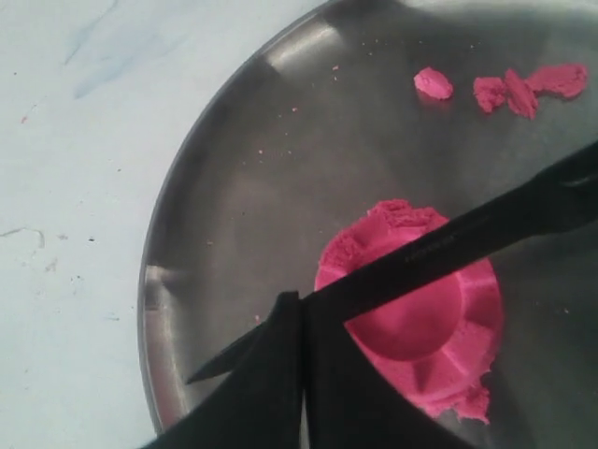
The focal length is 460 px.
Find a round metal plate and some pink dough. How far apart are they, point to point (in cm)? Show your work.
Round metal plate: pixel (304, 140), depth ≈ 21.2 cm
Pink dough: pixel (433, 83), depth ≈ 19.5 cm
Gap in the image plane ≈ 5.8 cm
Depth gap = 21.2 − 19.5 = 1.7 cm
Total distance = √(gap in the image plane² + depth gap²) = √(5.8² + 1.7²) = 6.0 cm
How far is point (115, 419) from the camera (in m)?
0.206
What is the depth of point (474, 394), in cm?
15.7
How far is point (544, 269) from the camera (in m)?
0.163
